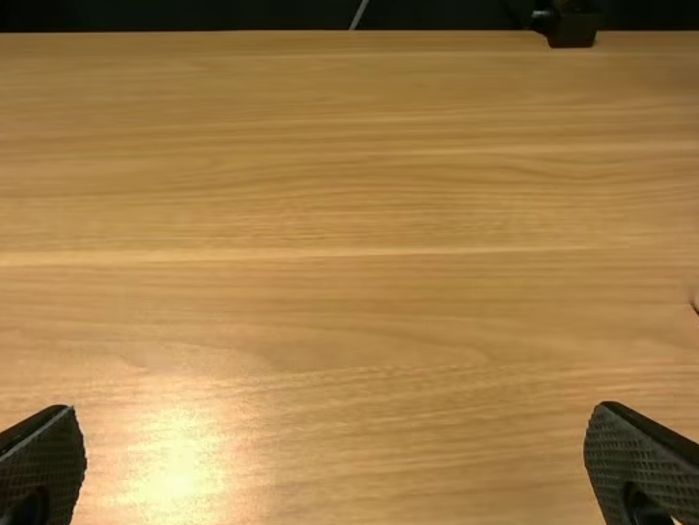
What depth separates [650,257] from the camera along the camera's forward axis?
320 millimetres

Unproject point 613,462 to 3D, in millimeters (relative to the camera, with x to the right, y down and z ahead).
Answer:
(37, 28, 76)

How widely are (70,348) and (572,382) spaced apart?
241mm

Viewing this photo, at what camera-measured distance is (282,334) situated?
0.876ft

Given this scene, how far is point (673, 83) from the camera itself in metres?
0.50

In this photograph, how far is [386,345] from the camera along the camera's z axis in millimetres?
265

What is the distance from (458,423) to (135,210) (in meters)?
0.23

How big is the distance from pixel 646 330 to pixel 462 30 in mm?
429

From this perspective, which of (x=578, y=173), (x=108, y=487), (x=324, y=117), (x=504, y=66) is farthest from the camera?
(x=504, y=66)

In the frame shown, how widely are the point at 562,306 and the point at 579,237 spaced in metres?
0.06

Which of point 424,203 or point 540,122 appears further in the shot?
point 540,122

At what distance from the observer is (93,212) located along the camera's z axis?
33.2 cm

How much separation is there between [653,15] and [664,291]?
47.1cm

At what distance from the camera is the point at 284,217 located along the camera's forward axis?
33.4cm

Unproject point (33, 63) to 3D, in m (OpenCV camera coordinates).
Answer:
(-0.300, -0.189, 0.487)

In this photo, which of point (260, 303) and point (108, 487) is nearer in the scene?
point (108, 487)

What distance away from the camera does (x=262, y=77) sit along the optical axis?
1.575 feet

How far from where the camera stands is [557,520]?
0.21m

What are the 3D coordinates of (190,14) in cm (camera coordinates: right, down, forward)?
(-17.0, -26.4, 55.4)

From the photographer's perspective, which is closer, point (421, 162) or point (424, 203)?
point (424, 203)

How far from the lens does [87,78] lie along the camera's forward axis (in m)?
0.47

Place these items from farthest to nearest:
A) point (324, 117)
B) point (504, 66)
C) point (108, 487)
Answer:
1. point (504, 66)
2. point (324, 117)
3. point (108, 487)

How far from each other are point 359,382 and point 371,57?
372 mm
